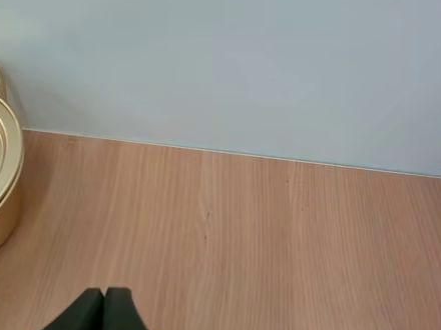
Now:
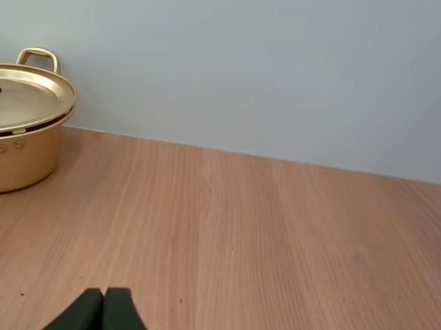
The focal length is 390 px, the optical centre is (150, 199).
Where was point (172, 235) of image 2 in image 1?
[153, 324]
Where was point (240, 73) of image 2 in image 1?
[247, 72]
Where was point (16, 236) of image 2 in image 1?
out of view
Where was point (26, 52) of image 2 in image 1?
out of view
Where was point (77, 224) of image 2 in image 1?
[44, 315]
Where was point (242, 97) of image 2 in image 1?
[251, 98]
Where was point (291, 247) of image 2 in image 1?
out of view
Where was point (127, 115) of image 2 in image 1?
[104, 117]
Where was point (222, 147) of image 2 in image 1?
[227, 148]
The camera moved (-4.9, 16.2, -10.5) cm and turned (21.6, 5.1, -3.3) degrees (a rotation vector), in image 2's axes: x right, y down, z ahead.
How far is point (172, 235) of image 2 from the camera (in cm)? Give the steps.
Same point in image 1: (153, 324)
Lens distortion: small
Corrected for the turn = (153, 324) rotated by (-21.6, -5.1, 3.3) degrees = (101, 519)
Shift in y = 519 − 235 = 284 px
Pixels from centre = 519 − 199 = 320 px
Depth = (focal length × move down − pixels from centre × move ahead) / shift = (390 × 16.2 − 320 × (-10.5)) / 284 = (6318 − (-3360)) / 284 = 9678 / 284 = 34.1 cm
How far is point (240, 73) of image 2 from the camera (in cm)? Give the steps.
Same point in image 1: (247, 72)
Lens distortion: small
Corrected for the turn = (247, 72) rotated by (-21.6, -5.1, 3.3) degrees = (210, 229)
Shift in y = 229 − 73 = 156 px
Pixels from centre = 229 − 199 = 30 px
Depth = (focal length × move down − pixels from centre × move ahead) / shift = (390 × 16.2 − 30 × (-10.5)) / 156 = (6318 − (-315)) / 156 = 6633 / 156 = 42.5 cm
